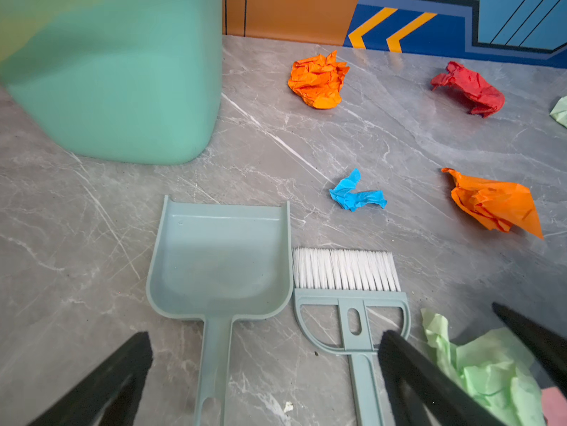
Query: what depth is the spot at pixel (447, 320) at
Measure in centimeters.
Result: About 24.2 centimeters from the camera.
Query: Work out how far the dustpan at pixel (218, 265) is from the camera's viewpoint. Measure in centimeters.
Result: Depth: 22.5 centimeters.
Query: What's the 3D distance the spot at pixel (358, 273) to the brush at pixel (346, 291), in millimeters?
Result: About 25 millimeters, straight-line.
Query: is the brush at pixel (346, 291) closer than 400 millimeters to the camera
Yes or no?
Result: yes
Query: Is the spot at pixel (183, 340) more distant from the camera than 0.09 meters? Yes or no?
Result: yes
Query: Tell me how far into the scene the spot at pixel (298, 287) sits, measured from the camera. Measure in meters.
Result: Estimated at 0.229 meters.
